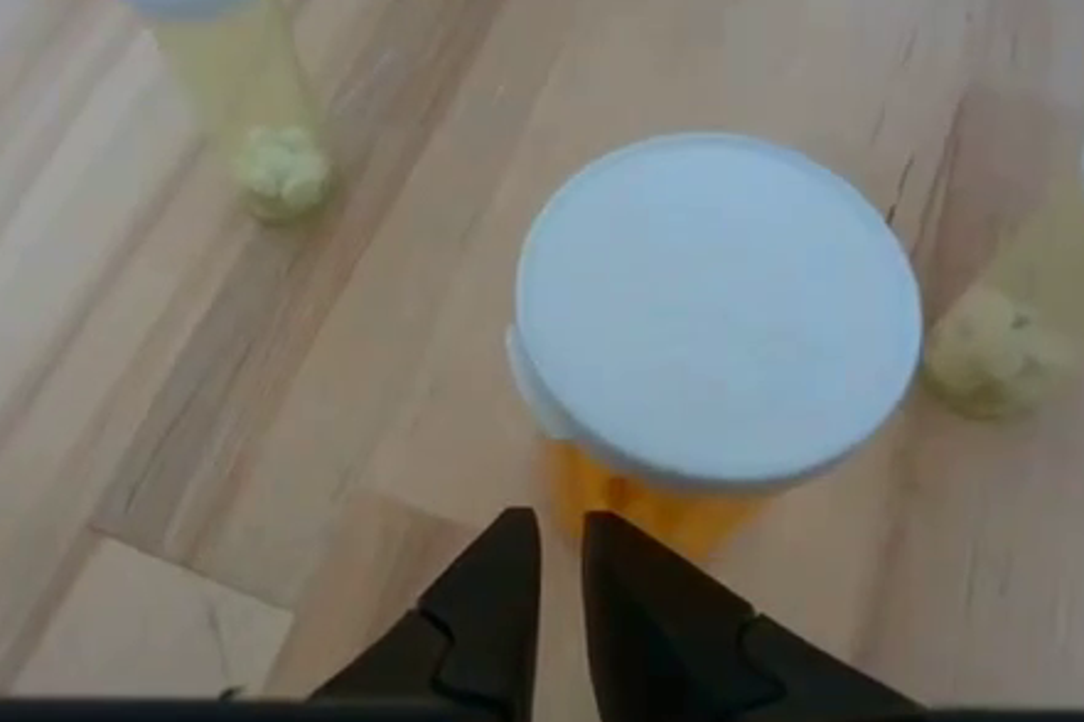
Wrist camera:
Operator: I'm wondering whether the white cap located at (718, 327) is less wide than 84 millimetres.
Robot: yes
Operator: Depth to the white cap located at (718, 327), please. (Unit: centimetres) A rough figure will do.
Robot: 9 centimetres
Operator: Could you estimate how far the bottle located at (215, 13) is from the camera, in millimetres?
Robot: 125 millimetres
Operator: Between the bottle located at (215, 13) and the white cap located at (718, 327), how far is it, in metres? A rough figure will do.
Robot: 0.10 metres
